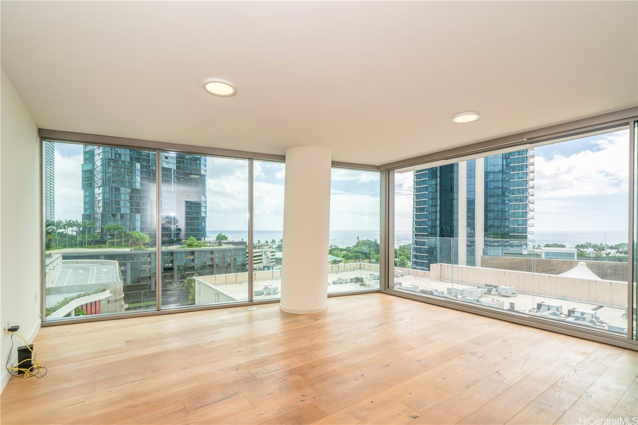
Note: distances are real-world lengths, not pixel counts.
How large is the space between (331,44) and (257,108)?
1.31m

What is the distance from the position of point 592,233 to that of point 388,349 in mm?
2698

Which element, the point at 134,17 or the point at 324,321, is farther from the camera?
the point at 324,321

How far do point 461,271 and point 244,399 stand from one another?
3.88m

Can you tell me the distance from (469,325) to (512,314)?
682mm

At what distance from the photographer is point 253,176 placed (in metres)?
5.14

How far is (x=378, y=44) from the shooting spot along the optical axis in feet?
6.68

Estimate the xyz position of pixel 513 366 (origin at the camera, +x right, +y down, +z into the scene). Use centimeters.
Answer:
(171, 135, 282)

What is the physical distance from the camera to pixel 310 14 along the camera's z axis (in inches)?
69.2

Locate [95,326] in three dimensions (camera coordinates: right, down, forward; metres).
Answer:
(-2.73, 1.40, 3.92)

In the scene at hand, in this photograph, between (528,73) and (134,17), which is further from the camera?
(528,73)

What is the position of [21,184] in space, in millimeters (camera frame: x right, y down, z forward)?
(-2864, -271, 3088)

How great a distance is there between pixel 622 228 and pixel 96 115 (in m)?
5.65

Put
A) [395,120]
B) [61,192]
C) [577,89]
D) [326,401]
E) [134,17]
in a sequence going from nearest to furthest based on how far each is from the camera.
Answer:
[134,17], [326,401], [577,89], [395,120], [61,192]

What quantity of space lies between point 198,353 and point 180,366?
0.29 m

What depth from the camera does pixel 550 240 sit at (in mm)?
3982

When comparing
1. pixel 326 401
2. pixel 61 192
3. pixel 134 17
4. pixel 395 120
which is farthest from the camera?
pixel 61 192

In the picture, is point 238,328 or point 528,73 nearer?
point 528,73

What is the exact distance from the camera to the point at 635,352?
3154 mm

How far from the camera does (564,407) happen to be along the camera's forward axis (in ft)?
7.20

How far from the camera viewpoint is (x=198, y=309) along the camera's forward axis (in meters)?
4.68

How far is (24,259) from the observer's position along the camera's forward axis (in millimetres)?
3166

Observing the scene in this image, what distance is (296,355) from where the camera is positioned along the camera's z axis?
10.1 feet
